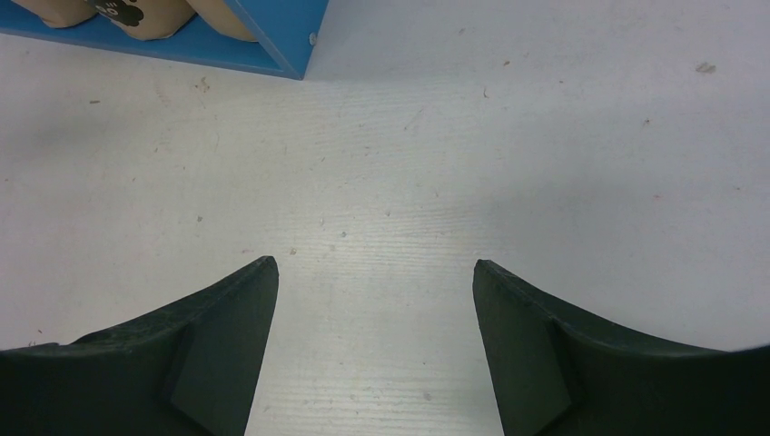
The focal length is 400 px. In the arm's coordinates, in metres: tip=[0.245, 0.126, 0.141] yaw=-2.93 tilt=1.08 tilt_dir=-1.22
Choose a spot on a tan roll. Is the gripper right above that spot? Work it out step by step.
Tan roll: at (231, 29)
Going straight down, the gripper lands at: (424, 278)
Error right in the picture ≈ -0.153 m
Error up in the picture ≈ 0.205 m
Picture right, in the arm's axes = (cos(yaw), sin(yaw)) = (cos(-2.93), sin(-2.93)) = (-0.978, -0.210)
Picture up, in the arm's axes = (-sin(yaw), cos(yaw)) = (0.210, -0.978)
Move = error right × picture right + error up × picture up = -0.153 × (-0.978, -0.210) + 0.205 × (0.210, -0.978) = (0.193, -0.168) m
New position = tip + move = (0.245, 0.126) + (0.193, -0.168) = (0.438, -0.042) m
Length of the move = √(0.193² + (-0.168)²) = 0.256 m
Lined up (within 0.02 m)? 0.256 ≥ 0.02, so no
